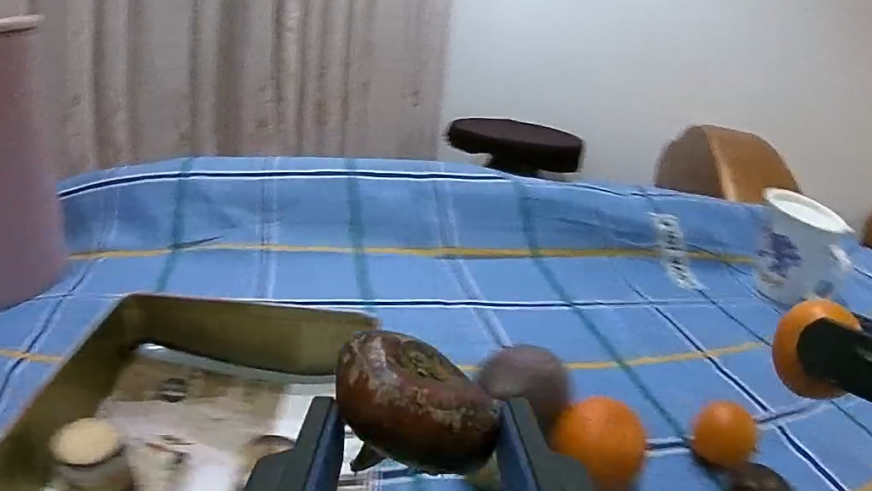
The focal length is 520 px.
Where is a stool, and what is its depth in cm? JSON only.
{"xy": [514, 144], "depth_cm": 208.6}
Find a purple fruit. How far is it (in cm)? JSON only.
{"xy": [525, 377], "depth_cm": 23.3}
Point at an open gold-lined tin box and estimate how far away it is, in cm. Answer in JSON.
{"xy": [13, 458], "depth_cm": 15.5}
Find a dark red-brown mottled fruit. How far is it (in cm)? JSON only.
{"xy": [415, 403], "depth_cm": 10.6}
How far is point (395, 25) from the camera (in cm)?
205.1
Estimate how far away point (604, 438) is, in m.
0.210
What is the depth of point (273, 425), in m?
0.247
